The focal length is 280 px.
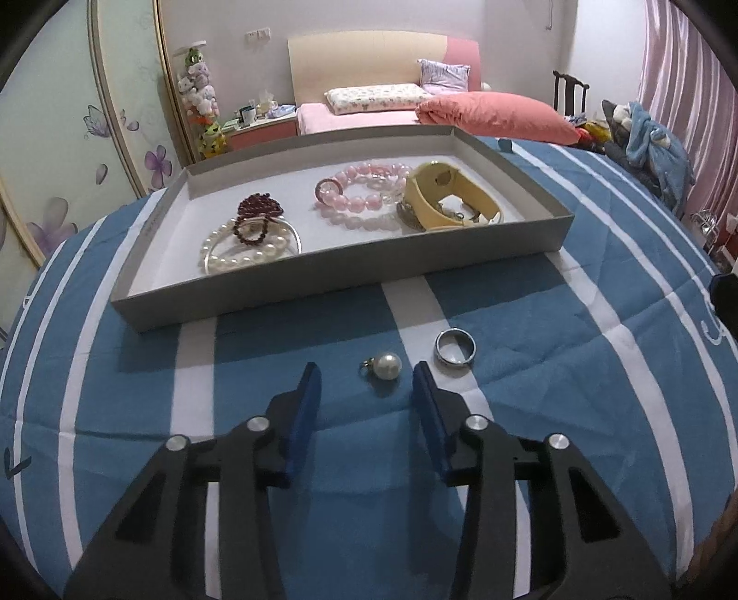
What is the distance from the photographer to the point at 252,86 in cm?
144.9

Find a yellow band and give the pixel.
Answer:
(452, 203)

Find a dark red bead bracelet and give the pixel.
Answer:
[258,213]

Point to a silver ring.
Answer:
(455, 347)

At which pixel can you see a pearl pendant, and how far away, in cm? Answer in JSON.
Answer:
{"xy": [385, 366], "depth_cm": 12.6}

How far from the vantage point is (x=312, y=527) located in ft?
0.287

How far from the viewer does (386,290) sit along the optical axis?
165mm

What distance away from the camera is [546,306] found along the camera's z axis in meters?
0.154

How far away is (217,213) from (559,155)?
0.495 m

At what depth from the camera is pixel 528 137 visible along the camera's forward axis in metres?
0.937

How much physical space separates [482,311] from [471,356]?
3.3cm

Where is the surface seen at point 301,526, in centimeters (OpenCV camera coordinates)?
(-2.8, 9.3, 8.7)

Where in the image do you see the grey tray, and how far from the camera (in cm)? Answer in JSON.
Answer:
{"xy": [323, 282], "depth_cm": 15.6}

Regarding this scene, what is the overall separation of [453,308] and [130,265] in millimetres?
223

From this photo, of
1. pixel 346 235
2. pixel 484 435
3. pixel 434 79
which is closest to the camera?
pixel 484 435

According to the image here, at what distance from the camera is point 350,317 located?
0.154 m

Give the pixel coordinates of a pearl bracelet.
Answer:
(249, 252)

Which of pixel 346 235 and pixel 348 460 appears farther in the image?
pixel 346 235

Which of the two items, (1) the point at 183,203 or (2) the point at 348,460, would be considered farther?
(1) the point at 183,203

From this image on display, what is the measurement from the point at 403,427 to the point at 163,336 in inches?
6.13

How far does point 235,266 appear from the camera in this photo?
0.571ft

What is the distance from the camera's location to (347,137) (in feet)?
0.911

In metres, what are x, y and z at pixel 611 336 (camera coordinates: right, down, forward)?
(0.161, 0.023, 0.135)
